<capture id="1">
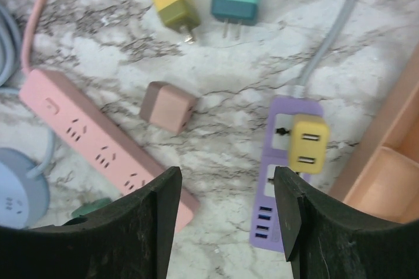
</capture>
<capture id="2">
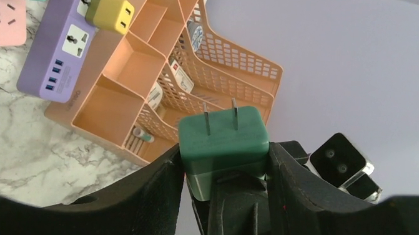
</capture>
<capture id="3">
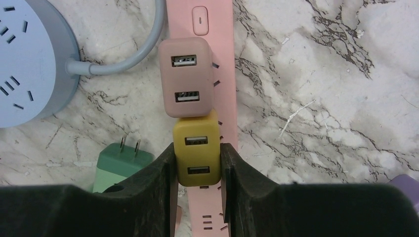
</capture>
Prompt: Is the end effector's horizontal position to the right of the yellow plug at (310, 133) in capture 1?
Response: nope

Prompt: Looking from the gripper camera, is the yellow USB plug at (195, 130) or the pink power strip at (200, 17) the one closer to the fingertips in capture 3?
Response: the yellow USB plug

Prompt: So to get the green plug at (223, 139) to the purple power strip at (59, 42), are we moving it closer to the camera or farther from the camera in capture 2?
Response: farther

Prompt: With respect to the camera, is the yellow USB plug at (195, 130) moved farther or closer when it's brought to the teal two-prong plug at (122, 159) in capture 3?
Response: farther

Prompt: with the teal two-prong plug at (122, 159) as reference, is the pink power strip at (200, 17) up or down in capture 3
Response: up

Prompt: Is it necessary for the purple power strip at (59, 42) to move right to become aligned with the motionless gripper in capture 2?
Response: yep

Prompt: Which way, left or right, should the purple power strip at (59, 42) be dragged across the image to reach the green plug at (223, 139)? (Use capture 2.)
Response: right

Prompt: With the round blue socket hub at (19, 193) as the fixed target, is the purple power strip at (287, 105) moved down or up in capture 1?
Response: down

